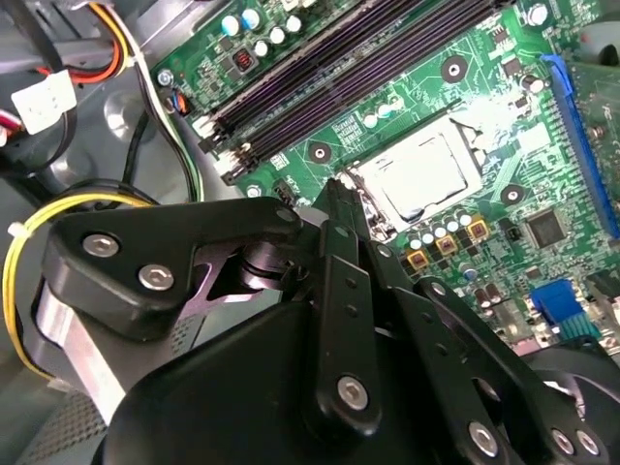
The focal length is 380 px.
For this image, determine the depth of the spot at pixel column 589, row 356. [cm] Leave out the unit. 17.5
